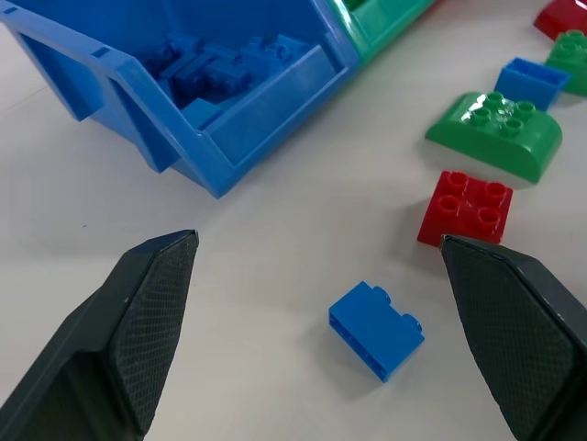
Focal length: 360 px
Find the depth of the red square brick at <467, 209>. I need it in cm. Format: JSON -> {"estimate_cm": 15.8}
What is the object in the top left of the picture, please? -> A blue plastic bin.
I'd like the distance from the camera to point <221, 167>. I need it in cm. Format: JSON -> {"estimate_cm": 17.0}
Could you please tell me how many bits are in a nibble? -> Four bits.
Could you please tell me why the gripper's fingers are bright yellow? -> The gripper's fingers are actually black, not yellow.
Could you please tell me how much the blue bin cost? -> The photo can't show that.
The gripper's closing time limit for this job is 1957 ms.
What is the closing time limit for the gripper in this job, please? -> 1957 ms
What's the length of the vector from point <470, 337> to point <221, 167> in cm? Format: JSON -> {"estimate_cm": 12.5}
